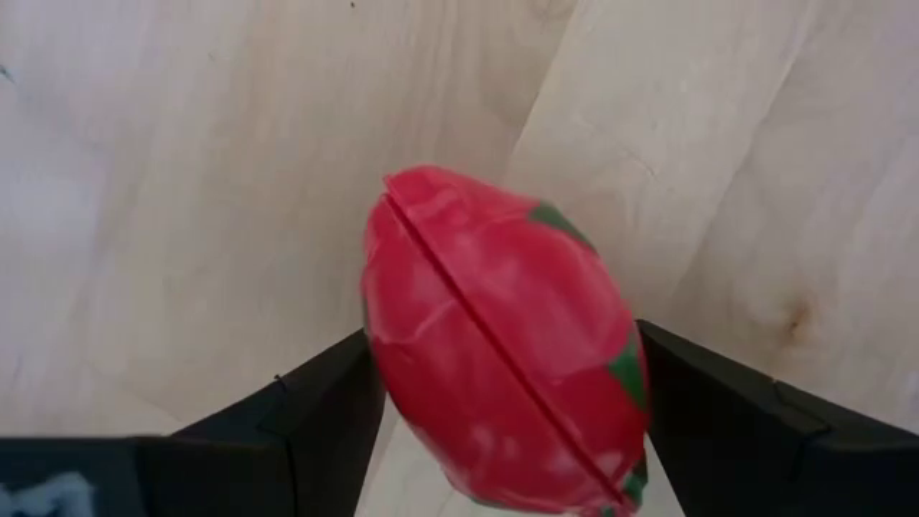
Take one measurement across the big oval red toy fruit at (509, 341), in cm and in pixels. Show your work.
Physical span ≈ 4.6 cm
Opposite edges: (371, 341), (638, 341)
Span in pixels = 638 - 371 = 267 px
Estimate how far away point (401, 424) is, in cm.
12.6
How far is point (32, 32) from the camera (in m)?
0.13
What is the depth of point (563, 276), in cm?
7.5
